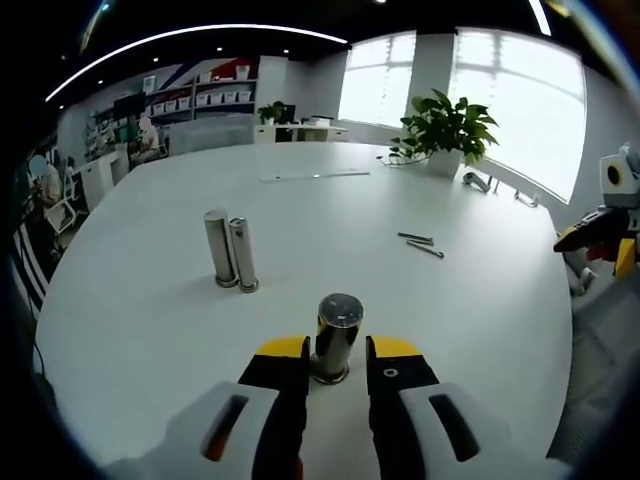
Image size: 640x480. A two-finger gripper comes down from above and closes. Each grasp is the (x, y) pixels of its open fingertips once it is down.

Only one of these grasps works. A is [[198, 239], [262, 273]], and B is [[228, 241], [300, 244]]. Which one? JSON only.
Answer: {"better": "A", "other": "finger_hits_object"}

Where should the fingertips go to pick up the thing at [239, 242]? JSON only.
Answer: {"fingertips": [[208, 272], [250, 233]]}

